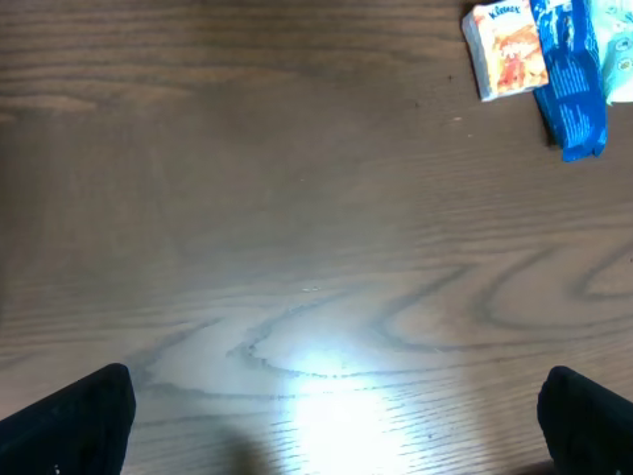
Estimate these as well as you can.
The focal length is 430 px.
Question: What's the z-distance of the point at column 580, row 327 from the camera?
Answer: Around 39.3cm.

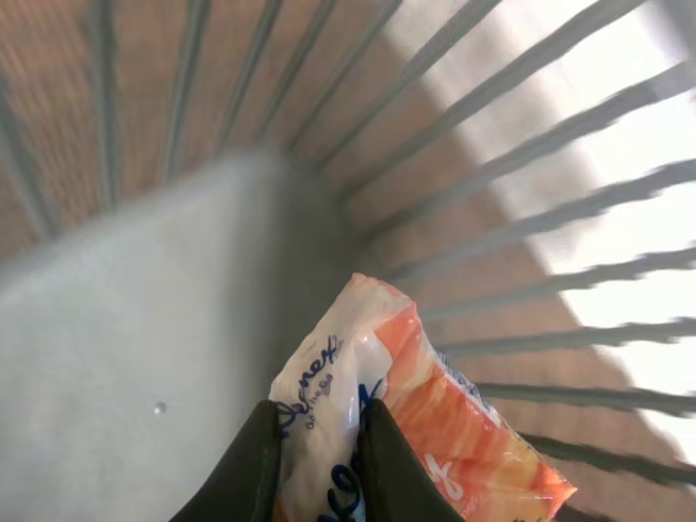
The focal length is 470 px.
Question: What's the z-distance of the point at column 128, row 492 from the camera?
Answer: Around 26.0cm.

